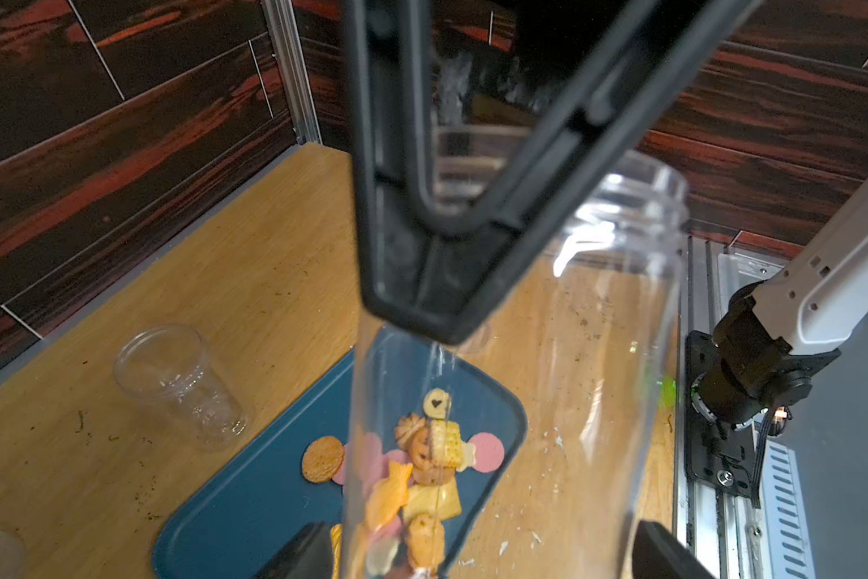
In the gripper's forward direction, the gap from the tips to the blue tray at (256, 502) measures eighteen centimetres.
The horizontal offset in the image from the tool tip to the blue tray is twenty centimetres to the left.
